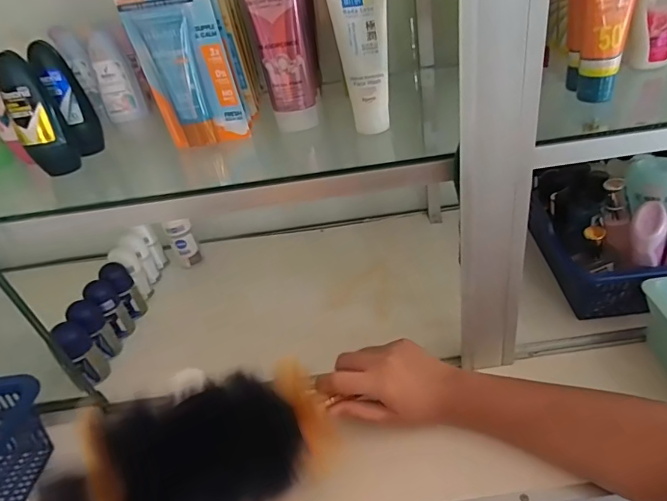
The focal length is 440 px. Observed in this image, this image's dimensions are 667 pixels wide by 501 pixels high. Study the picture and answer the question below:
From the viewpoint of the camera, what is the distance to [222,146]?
0.474 m

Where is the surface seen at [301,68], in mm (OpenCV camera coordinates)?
(-30, -181, 446)

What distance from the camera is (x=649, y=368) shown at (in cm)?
44.9

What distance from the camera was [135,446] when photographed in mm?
379

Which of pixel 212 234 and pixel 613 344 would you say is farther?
pixel 212 234

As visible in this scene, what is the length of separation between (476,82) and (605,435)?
0.305 meters

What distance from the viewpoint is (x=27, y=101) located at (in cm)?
43.3

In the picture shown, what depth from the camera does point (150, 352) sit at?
74.7 cm

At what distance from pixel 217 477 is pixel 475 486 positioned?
0.774ft

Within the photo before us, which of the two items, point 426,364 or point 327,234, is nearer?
point 426,364

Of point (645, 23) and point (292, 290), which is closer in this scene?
point (645, 23)

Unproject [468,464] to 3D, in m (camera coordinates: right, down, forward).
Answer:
(0.132, 0.208, 0.422)

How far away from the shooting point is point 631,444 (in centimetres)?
33.6

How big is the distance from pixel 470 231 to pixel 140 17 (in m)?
0.342

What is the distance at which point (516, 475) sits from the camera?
15.68 inches

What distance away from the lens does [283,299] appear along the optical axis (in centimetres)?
82.1

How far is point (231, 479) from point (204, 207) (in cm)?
42.0

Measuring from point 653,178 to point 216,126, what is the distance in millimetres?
449

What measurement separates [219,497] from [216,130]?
340 mm

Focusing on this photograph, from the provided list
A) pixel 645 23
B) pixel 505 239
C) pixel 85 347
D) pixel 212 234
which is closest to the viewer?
pixel 505 239

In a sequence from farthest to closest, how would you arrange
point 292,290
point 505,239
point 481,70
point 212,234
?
point 292,290, point 212,234, point 505,239, point 481,70

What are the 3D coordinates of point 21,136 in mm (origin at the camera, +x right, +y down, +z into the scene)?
(-287, -106, 444)

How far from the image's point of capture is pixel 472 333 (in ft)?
1.489
